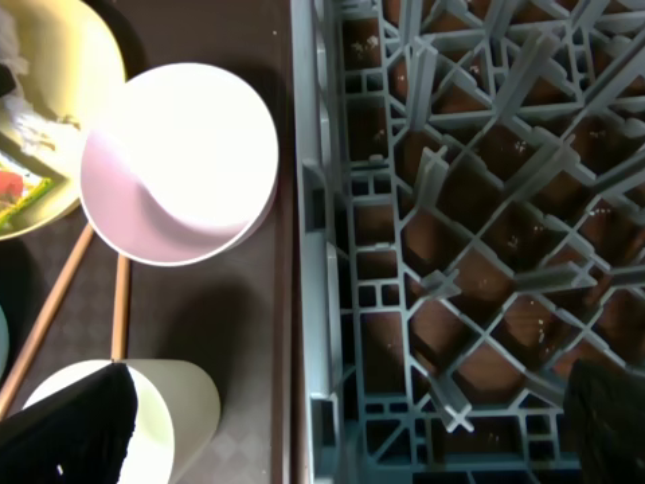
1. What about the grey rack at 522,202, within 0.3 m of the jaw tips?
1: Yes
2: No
1
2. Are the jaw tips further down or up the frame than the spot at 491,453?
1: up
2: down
1
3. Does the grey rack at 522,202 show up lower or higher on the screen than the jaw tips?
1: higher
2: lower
1
